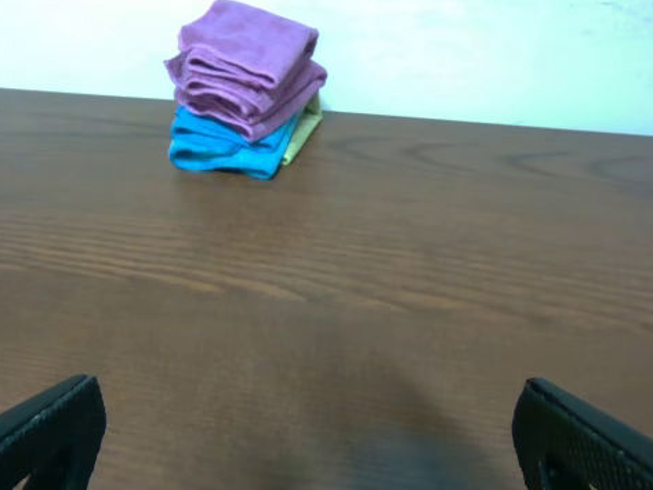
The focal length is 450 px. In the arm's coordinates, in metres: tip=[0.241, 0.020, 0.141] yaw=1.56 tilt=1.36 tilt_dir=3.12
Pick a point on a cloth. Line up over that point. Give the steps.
Cloth: at (209, 147)
Where the gripper would land: below the picture
Error right in the picture ~ -0.095 m
Error up in the picture ~ 0.363 m
Picture right, in the arm's axes = (cos(yaw), sin(yaw)) = (cos(1.56), sin(1.56)) = (0.011, 1.000)
Picture up, in the arm's axes = (-sin(yaw), cos(yaw)) = (-1.000, 0.011)
Move = error right * picture right + error up * picture up = -0.095 * (0.011, 1.000) + 0.363 * (-1.000, 0.011) = (-0.364, -0.091) m
New position = tip + move = (0.241, 0.020) + (-0.364, -0.091) = (-0.123, -0.071) m
Length of the move = sqrt((-0.364)**2 + (-0.091)**2) = 0.375 m
Lined up already (within 0.02 m)? 0.375 >= 0.02, so no
